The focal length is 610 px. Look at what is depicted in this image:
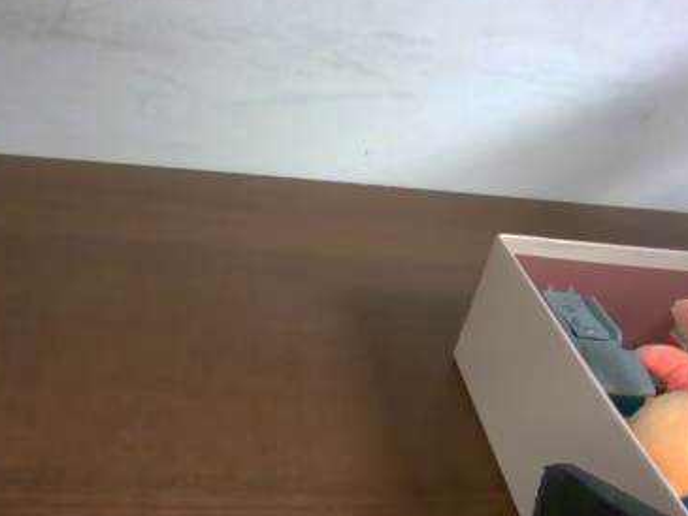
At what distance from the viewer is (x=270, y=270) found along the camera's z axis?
466 millimetres

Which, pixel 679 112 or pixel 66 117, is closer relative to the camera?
pixel 66 117

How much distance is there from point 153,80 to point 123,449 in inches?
14.75

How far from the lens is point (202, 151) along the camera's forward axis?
596mm

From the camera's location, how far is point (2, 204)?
0.48 m

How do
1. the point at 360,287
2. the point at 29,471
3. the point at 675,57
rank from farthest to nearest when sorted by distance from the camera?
the point at 675,57 > the point at 360,287 > the point at 29,471

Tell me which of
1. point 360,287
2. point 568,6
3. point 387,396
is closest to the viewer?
point 387,396

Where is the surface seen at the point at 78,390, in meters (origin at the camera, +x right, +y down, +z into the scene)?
(-0.148, 0.074, 0.320)

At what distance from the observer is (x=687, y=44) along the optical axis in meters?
0.62

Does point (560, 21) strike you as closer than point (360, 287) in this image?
No

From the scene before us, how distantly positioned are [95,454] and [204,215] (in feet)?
0.89

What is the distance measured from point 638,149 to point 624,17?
13.5 centimetres

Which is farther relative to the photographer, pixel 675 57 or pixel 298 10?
pixel 675 57

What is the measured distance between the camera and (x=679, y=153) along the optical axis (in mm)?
680

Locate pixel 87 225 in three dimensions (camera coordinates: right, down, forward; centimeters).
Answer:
(-20.8, -2.7, 47.4)

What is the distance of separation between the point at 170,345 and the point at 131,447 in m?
0.08

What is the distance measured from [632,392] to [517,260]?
85mm

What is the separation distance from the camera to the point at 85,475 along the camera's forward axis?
0.28m

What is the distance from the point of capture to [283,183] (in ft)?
1.99

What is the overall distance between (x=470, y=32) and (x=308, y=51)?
14.7cm

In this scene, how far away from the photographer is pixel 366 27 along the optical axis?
56.3 centimetres

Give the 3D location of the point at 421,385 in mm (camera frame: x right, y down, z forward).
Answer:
(46, 78, 384)

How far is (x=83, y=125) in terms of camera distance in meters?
0.56
